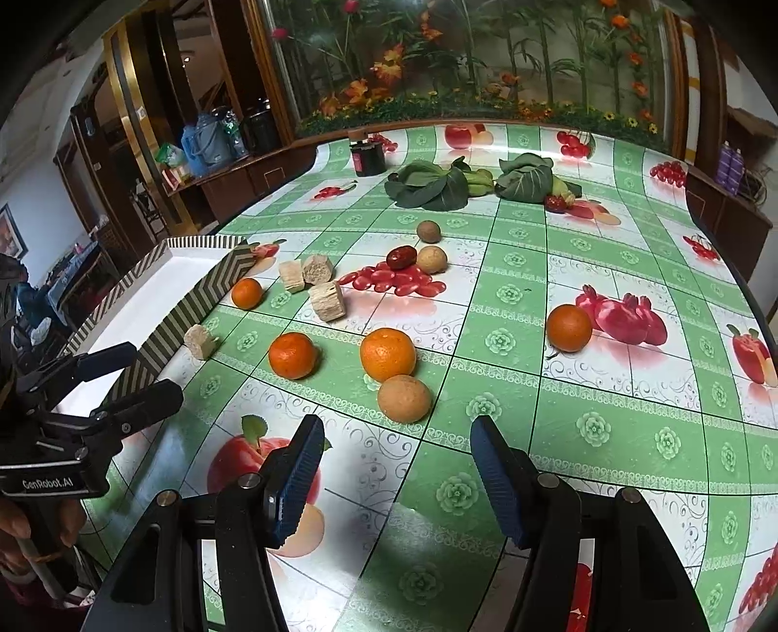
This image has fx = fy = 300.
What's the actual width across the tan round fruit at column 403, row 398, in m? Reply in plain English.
About 0.027 m across.
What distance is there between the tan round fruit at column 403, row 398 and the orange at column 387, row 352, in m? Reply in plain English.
About 0.028 m.
